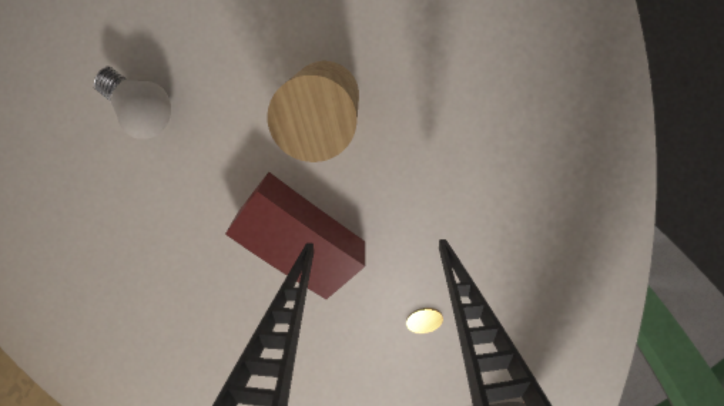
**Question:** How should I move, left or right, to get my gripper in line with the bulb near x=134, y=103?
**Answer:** left

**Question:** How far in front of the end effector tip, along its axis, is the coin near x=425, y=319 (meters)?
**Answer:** approximately 0.030 m

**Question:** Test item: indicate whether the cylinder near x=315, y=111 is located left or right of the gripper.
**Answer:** left

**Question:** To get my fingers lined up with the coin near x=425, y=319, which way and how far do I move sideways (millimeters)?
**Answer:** right: 34 mm

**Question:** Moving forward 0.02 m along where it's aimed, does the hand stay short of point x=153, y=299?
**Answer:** yep

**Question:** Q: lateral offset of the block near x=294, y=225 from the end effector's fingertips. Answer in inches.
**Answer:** left: 1.5 in

